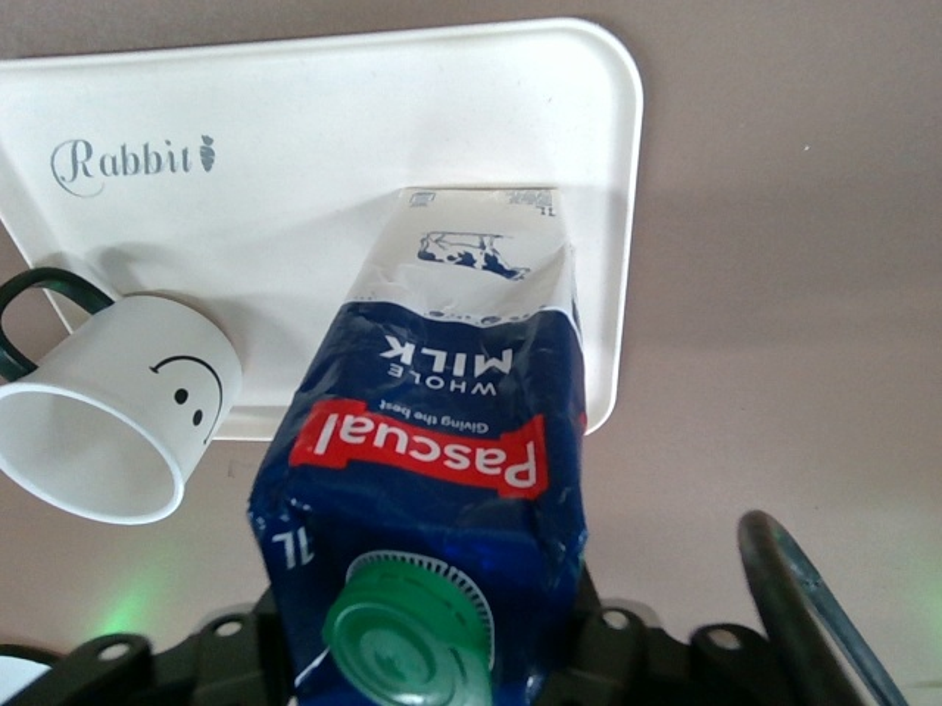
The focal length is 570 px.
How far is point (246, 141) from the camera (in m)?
0.258
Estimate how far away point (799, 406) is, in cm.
32.8
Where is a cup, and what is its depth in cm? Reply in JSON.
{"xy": [106, 396], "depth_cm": 24.7}
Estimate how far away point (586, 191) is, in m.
0.257
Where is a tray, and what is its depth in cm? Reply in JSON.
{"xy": [227, 180], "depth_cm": 27.0}
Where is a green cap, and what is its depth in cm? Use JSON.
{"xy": [406, 639], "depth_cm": 9.5}
